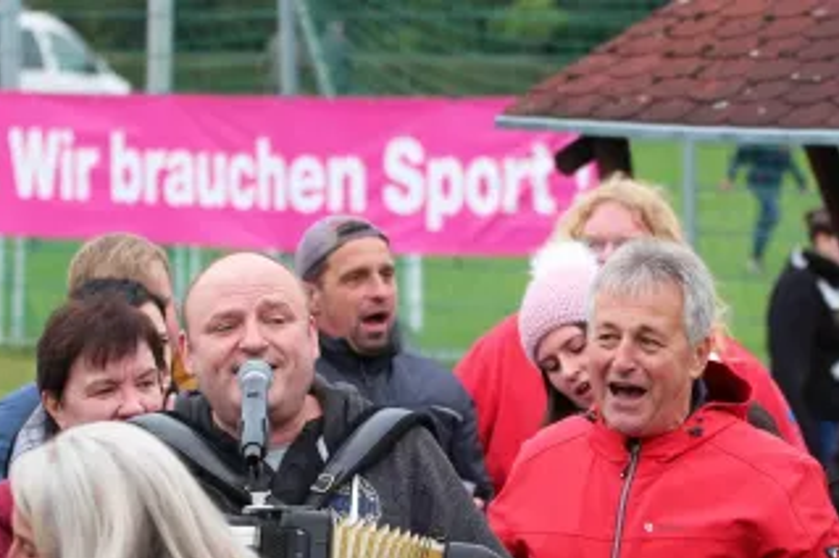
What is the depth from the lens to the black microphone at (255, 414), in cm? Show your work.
Edges: (255, 358), (255, 469)
Physical size parallel to the image plane: about 20.3 cm
Size in the image = 469 - 358 = 111 px
Focal length: about 4270 px
Depth = focal length * physical size / size in the image = 4270 * 20.3 / 111 = 780.9 cm
